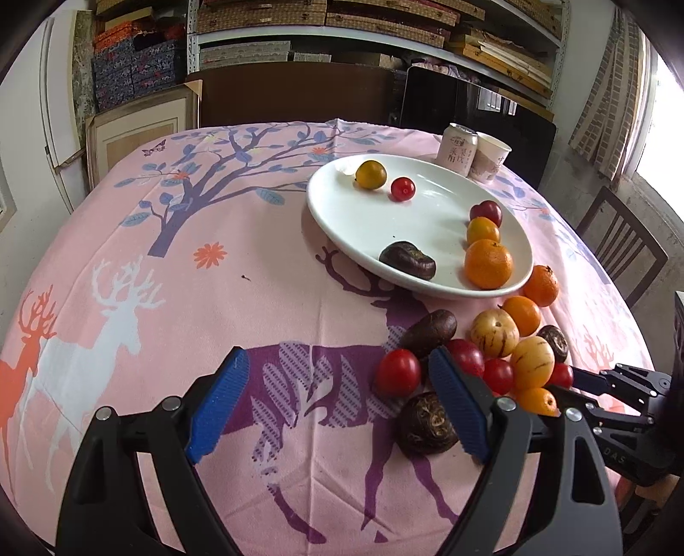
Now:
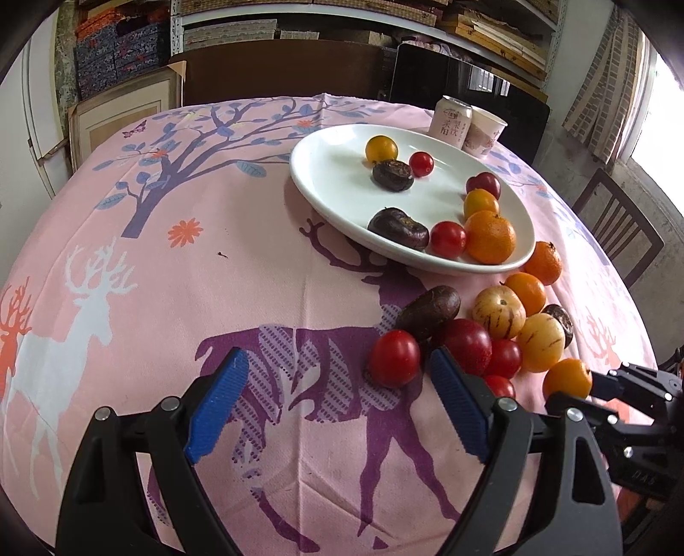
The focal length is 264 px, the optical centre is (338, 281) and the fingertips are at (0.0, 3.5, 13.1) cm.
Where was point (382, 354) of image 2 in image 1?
[387, 370]
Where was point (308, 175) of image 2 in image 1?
[323, 206]
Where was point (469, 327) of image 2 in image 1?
[463, 346]
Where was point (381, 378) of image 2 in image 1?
[385, 390]
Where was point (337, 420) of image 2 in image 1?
[347, 426]
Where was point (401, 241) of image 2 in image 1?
[408, 270]
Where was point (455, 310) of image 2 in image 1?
[451, 332]
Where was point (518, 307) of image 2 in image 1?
[512, 329]
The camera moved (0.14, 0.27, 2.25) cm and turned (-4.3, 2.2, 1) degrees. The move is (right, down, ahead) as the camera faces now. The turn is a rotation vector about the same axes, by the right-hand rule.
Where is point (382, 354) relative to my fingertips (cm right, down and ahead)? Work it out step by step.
In image 1: (387, 370)
Lens distortion: small
With the camera's turn undone = (387, 370) rotated by (4.3, -2.2, -1) degrees = (377, 347)
Disparity in y = 347 - 354 = -7 px, too small to triangulate
Depth: about 12.7 cm
Right of the camera = (x - centre x) * depth / focal length = (382 - 338) * 12.7 / 264 = 2.1 cm
Down from the camera = (y - centre y) * depth / focal length = (354 - 281) * 12.7 / 264 = 3.5 cm
From the fingertips = (right, down, depth) - fingertips = (2.1, 3.5, 12.7) - (0.0, 3.5, 13.1) = (2.1, 0.0, -0.4) cm
Between the fingers? maybe
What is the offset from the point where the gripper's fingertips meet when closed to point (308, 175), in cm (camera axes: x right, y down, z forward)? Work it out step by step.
In image 1: (323, 206)
Lens distortion: small
With the camera's turn undone = (323, 206) rotated by (4.3, -2.2, -1) degrees = (311, 184)
Disparity in y = 184 - 175 = 9 px, too small to triangulate
Depth: about 21.8 cm
Right of the camera: about -2.7 cm
Down from the camera: about -9.3 cm
From the fingertips = (right, down, depth) - fingertips = (-2.7, -9.3, 21.8) - (0.0, 3.5, 13.1) = (-2.7, -12.8, 8.7) cm
Between the fingers? no
